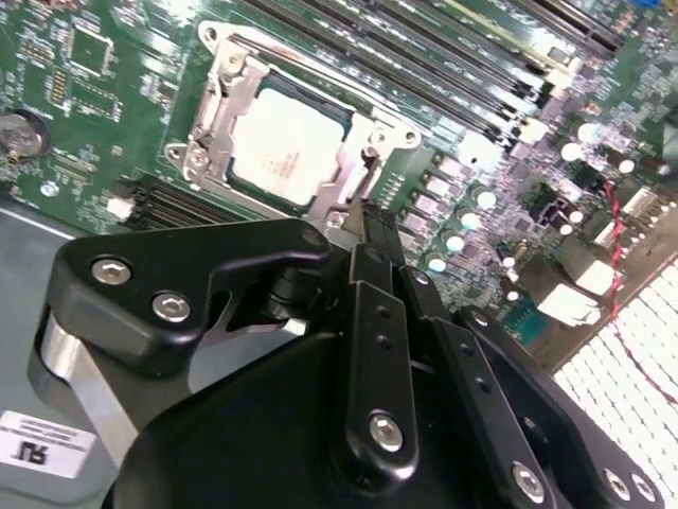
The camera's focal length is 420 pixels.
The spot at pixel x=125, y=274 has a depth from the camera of 75 mm.
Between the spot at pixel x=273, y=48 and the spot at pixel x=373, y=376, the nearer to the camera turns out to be the spot at pixel x=373, y=376.
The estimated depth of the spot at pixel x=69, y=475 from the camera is 134 mm.
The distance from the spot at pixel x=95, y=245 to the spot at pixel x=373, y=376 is 56 mm.
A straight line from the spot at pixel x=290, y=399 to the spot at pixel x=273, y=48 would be 148 mm long.
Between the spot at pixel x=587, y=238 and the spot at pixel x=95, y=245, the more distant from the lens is the spot at pixel x=587, y=238.
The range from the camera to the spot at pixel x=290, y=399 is 71 mm.
